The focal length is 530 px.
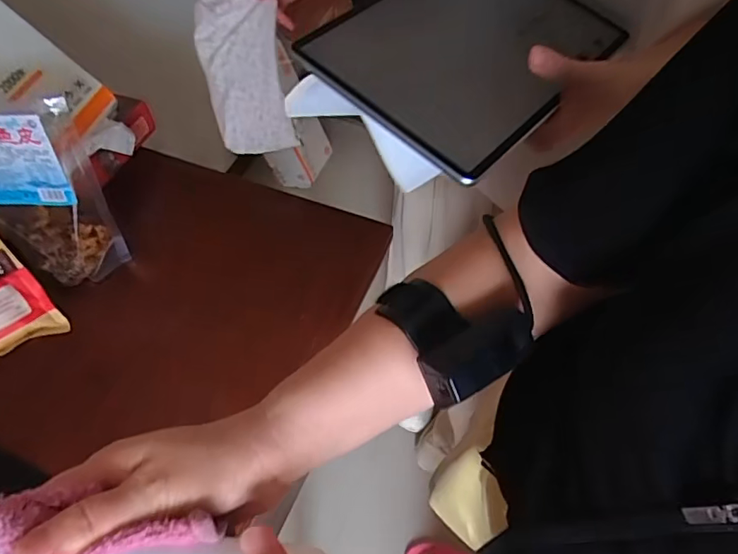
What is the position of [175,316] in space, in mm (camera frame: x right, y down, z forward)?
(-258, 54, 686)

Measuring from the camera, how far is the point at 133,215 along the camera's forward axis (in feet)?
2.307

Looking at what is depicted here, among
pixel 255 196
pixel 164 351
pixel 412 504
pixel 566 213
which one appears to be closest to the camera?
pixel 566 213

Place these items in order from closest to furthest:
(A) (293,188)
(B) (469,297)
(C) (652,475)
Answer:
(C) (652,475) < (B) (469,297) < (A) (293,188)

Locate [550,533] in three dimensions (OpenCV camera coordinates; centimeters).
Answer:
(9.8, 14.0, 28.0)

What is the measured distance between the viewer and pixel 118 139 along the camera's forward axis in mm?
692

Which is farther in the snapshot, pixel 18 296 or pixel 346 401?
pixel 18 296

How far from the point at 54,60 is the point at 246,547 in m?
0.662

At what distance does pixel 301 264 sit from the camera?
0.722 meters

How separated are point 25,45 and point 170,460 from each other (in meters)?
0.624

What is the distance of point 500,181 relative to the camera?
46.6 cm

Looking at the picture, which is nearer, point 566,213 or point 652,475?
point 652,475

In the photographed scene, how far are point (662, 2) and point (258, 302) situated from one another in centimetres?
53.7

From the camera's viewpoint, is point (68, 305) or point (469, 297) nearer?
point (469, 297)

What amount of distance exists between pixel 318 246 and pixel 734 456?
0.577 meters

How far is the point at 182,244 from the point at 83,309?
149mm

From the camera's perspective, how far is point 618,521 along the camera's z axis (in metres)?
0.237

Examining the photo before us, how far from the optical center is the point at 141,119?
0.775 m

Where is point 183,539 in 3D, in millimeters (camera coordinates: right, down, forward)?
(-84, 119, 228)

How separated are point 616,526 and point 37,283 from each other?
0.627 m

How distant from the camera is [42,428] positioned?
22.37 inches

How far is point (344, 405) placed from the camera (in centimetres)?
29.2

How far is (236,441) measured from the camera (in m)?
0.261
